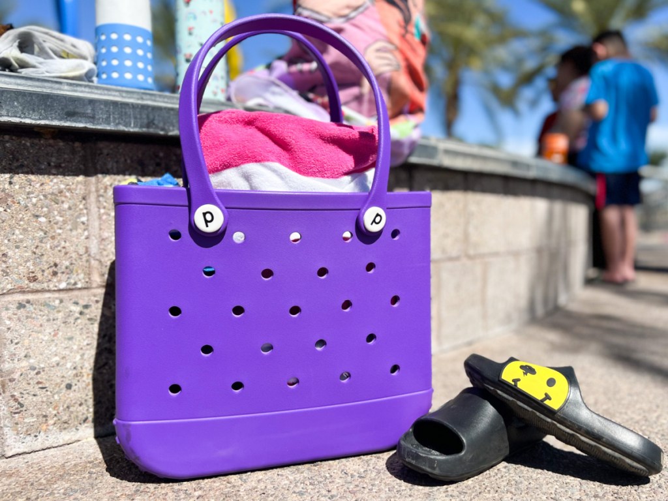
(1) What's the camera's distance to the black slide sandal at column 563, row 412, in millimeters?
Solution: 855 mm.
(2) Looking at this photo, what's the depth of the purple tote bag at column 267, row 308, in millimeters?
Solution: 872 mm.
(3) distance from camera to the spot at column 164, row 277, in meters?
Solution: 0.834 m.
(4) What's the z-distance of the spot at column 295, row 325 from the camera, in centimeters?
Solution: 88.4 cm.
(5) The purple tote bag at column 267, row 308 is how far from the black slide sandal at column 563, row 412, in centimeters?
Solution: 34.0 cm.
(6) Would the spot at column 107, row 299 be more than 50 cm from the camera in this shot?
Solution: Yes.
